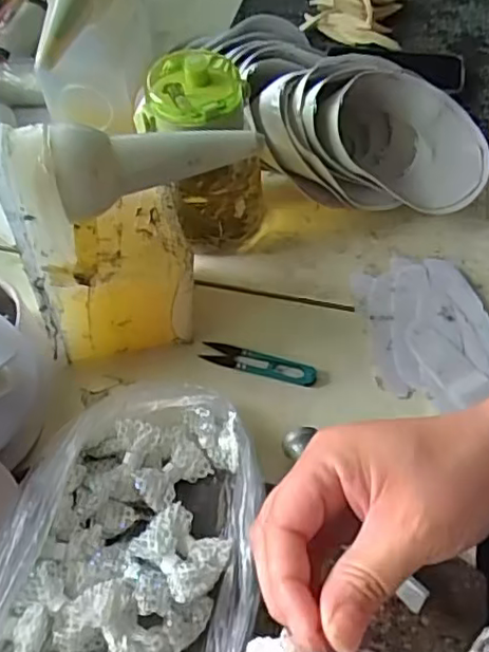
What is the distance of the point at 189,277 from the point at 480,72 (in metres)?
0.487

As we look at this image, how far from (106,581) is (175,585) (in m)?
0.044

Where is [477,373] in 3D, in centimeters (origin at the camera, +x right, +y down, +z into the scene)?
(19.4, 3.9, 54.9)

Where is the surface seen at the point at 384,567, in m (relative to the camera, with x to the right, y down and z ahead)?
(0.053, 0.092, 0.254)

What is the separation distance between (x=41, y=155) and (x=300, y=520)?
29.8 cm

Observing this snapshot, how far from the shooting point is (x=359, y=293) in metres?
0.607

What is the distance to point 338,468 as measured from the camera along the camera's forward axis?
0.271 meters

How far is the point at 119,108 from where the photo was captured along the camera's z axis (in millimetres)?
701

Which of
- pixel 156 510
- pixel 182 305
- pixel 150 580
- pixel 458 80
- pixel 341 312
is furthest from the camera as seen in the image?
pixel 458 80

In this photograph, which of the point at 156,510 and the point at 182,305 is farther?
the point at 182,305

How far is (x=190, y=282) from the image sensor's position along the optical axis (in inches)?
20.09

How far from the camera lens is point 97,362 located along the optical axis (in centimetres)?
55.7

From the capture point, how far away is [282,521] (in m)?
0.264

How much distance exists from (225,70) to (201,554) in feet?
1.323

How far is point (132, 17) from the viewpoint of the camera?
702 millimetres

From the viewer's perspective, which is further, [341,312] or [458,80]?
[458,80]

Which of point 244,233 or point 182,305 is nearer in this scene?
point 182,305

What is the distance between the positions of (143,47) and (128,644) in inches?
24.54

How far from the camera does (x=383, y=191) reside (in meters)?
0.634

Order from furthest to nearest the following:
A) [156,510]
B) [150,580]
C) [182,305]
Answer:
[182,305] > [156,510] > [150,580]

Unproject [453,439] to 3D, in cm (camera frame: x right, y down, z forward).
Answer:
(8.6, 4.6, 27.2)

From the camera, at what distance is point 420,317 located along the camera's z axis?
58.4cm

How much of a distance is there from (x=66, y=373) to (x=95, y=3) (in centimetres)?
38.4
